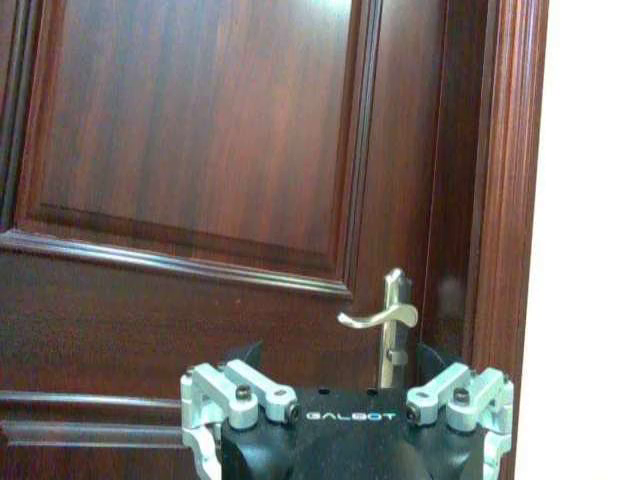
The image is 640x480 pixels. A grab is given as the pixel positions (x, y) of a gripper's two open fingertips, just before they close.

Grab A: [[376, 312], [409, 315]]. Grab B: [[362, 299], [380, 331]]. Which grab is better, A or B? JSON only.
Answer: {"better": "B", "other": "finger_hits_object"}

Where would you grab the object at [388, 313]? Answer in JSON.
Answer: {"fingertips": [[370, 297], [370, 331]]}

